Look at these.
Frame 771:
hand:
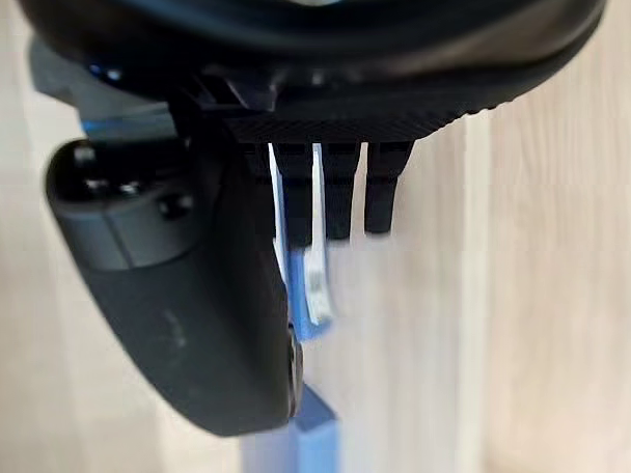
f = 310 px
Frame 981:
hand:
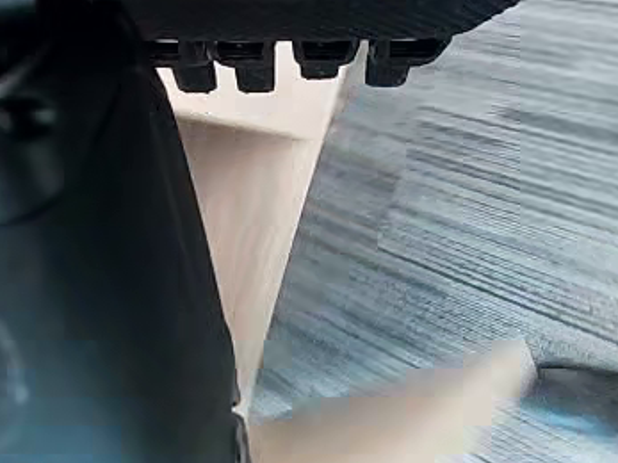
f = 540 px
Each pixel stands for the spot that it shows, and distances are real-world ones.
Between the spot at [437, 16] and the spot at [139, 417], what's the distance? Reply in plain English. About 66 millimetres, straight-line.
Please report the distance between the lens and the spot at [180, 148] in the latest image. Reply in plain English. The spot at [180, 148] in the latest image sits about 71 millimetres away.
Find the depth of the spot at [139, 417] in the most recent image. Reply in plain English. About 67 millimetres from the camera.
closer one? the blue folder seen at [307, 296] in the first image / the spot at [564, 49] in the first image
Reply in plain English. The spot at [564, 49] in the first image, it seems.
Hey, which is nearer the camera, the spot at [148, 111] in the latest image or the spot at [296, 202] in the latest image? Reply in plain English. Should be the spot at [148, 111] in the latest image.
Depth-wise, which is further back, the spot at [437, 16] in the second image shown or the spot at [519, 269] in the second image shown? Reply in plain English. I'd go with the spot at [519, 269] in the second image shown.
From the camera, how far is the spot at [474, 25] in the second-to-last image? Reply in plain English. About 42 millimetres.
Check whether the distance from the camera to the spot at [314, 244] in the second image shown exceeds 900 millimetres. No
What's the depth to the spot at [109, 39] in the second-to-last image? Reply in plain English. Close to 42 millimetres.
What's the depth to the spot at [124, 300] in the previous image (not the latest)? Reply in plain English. It's roughly 51 millimetres from the lens.
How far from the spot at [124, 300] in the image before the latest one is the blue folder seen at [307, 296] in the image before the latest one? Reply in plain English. That's roughly 197 millimetres.
